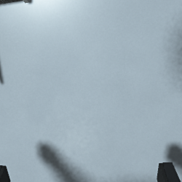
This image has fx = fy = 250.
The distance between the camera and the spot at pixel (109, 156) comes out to 15.3 cm.
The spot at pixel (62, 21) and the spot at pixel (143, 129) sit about 7.5 cm from each other.
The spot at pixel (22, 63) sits 14.1 cm from the camera.
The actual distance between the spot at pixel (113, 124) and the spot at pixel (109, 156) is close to 2.2 cm.
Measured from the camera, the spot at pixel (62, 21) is 13.2 cm away.
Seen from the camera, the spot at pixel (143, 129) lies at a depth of 14.5 cm.
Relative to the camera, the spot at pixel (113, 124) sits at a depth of 14.6 cm.
